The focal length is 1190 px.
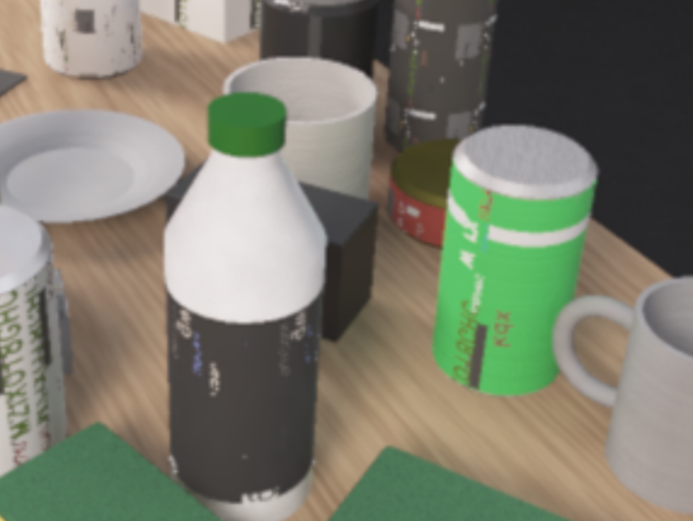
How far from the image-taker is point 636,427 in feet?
1.763

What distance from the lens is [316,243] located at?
1.519 ft

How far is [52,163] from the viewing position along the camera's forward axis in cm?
76.2

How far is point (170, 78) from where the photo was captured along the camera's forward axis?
34.89 inches

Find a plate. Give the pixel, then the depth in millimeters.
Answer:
(83,163), 764 millimeters

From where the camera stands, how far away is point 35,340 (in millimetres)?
496

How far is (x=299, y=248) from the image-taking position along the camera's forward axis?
0.454 metres

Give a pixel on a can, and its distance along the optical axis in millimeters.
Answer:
(510, 258), 551 millimeters

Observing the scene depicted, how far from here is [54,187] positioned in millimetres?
736

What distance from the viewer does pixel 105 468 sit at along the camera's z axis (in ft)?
1.664
